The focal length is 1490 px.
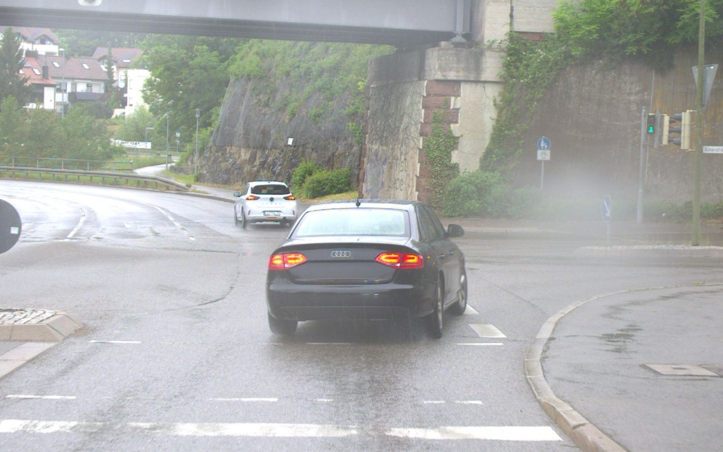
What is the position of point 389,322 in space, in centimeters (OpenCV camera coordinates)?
(26, 90, 1406)

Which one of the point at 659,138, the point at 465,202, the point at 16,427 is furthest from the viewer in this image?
the point at 465,202

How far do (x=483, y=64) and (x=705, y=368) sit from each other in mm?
35662

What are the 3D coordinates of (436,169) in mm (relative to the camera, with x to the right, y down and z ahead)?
(2409, -1816, 48109)

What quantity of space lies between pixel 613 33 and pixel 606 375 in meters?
35.6

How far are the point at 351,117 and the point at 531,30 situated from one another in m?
18.7

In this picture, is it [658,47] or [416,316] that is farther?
[658,47]

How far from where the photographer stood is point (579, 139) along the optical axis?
153 feet

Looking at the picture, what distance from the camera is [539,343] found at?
14.8 metres

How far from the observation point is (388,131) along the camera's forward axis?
54.6 m

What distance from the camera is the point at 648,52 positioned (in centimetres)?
4542

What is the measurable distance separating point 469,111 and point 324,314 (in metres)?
34.5

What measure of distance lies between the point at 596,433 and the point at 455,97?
129 ft

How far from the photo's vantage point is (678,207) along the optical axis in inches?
1713

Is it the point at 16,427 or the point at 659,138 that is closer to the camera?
the point at 16,427

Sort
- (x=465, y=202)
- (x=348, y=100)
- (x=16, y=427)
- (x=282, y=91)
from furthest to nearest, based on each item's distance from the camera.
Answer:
(x=282, y=91) > (x=348, y=100) > (x=465, y=202) > (x=16, y=427)

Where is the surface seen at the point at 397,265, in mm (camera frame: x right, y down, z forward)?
(343, 369, 14181)

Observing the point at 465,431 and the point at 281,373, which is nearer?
the point at 465,431

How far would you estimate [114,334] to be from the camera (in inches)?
602

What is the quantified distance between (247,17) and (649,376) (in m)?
36.3

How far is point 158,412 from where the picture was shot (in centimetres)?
1030

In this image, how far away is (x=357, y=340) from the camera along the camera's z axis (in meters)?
14.4

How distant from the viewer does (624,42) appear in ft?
151
